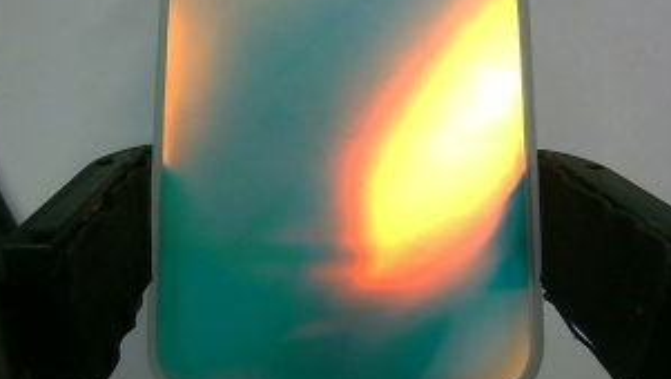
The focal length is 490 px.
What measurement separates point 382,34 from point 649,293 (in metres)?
0.06

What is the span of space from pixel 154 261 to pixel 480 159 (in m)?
0.06

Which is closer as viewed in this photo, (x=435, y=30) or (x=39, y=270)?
(x=39, y=270)

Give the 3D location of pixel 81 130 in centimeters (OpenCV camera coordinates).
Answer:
(-9.1, -2.1, 16.5)

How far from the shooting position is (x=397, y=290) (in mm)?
82

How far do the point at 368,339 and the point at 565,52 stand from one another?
0.14 m

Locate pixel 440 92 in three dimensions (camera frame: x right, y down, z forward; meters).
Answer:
(0.018, -0.017, 0.084)

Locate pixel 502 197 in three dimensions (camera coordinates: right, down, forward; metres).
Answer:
(0.028, 0.001, 0.084)

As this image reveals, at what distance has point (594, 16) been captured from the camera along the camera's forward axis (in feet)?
0.58

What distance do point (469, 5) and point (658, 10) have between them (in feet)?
0.45

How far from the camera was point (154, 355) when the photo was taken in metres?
0.08

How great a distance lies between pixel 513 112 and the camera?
0.280 ft

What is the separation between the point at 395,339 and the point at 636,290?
0.04 meters

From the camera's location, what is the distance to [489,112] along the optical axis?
3.34 inches

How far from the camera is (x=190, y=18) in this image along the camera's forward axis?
0.08m

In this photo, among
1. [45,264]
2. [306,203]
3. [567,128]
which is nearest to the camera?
[45,264]

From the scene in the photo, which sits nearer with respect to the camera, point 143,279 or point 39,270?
point 39,270

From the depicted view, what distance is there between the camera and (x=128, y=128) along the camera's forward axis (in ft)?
0.54

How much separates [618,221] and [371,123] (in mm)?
39

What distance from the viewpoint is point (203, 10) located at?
0.269 feet

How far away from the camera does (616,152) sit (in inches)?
6.55

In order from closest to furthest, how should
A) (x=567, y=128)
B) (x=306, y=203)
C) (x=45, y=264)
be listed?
(x=45, y=264) → (x=306, y=203) → (x=567, y=128)

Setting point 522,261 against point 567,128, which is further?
point 567,128
